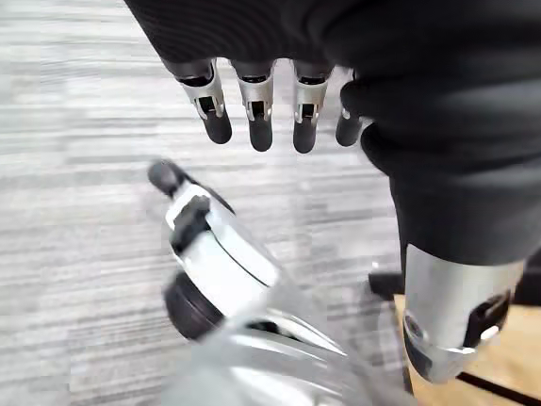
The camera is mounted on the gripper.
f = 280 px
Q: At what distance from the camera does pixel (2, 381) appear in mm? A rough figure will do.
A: 501
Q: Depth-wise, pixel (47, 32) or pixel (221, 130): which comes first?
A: pixel (221, 130)
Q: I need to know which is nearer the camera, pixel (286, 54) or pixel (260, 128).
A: pixel (286, 54)
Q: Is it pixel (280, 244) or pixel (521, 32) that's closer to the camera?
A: pixel (521, 32)
